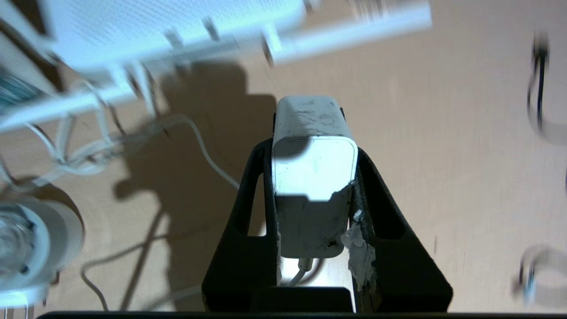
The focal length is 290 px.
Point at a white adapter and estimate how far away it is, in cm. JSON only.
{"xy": [313, 147], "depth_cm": 10.1}
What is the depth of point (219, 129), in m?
0.265
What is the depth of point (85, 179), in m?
0.244
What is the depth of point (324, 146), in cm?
10.1
